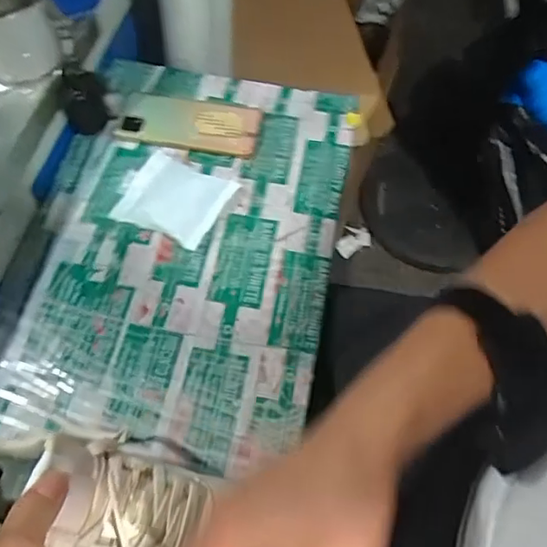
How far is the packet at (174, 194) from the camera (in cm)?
59.7
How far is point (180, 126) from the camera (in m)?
0.654
